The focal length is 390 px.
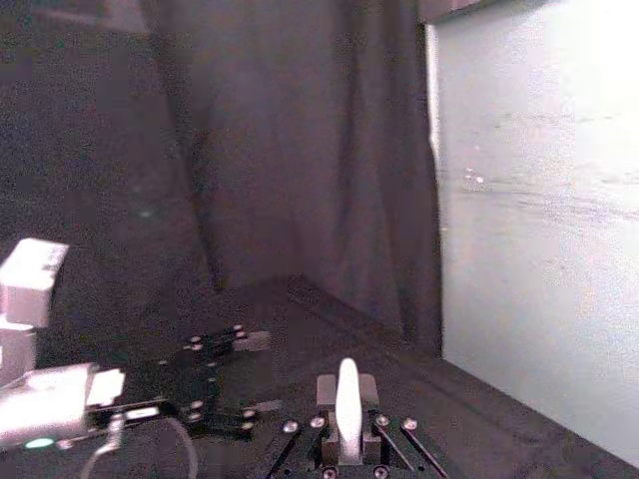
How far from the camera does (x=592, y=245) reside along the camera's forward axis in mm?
608

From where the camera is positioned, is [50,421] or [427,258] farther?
[427,258]

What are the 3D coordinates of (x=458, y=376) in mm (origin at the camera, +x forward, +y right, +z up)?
(473, 169, -165)

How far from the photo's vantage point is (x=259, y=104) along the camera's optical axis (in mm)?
738

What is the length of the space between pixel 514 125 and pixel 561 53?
122 mm

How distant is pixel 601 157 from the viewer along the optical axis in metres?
0.57

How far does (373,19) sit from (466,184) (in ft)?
1.19

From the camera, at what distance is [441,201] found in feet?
2.76

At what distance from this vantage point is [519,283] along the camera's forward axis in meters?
0.73

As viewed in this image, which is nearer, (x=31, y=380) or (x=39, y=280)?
(x=39, y=280)

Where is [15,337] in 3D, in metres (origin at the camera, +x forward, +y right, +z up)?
(0.250, -0.195, -0.063)

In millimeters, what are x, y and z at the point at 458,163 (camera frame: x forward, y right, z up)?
(782, 279, 154)

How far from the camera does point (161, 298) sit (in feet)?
2.49

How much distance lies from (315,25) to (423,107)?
10.23 inches

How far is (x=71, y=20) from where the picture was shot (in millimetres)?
593

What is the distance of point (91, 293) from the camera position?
70.0 centimetres

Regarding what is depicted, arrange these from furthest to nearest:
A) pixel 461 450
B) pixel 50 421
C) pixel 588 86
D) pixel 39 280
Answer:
pixel 588 86
pixel 461 450
pixel 50 421
pixel 39 280

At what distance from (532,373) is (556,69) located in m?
0.55

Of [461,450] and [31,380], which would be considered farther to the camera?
[461,450]

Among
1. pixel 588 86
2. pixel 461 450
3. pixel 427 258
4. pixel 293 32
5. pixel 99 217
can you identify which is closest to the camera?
pixel 461 450

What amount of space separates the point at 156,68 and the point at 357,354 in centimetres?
56.5

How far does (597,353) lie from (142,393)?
2.249ft

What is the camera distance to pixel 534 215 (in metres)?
0.68
